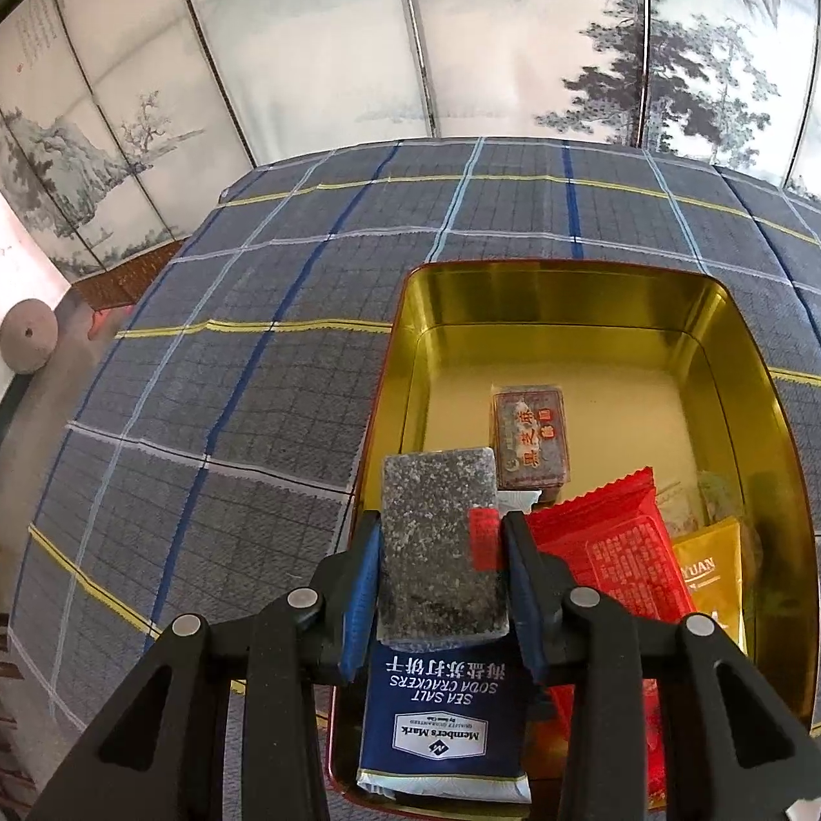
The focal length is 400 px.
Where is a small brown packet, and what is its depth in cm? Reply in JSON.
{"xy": [531, 438], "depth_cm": 16.5}
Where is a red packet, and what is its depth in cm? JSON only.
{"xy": [612, 550], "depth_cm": 11.0}
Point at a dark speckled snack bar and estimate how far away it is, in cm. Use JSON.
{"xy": [438, 563], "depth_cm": 10.0}
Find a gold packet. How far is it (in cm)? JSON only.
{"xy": [711, 576], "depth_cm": 10.9}
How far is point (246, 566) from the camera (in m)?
0.17
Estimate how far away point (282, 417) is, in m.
0.22
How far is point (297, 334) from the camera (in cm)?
25.2
